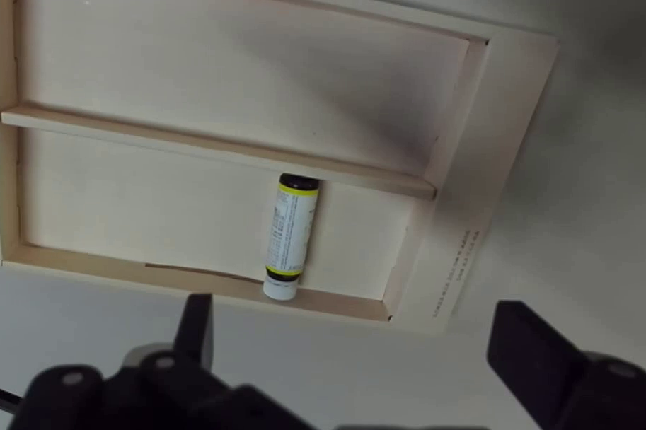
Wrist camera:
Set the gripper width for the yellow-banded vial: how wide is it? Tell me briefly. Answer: Something like 2.4cm.
